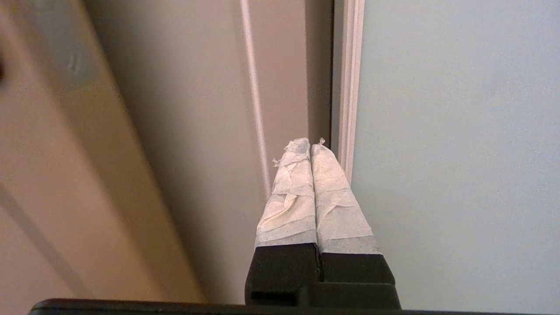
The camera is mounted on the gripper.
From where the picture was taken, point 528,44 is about 28.0 centimeters away.
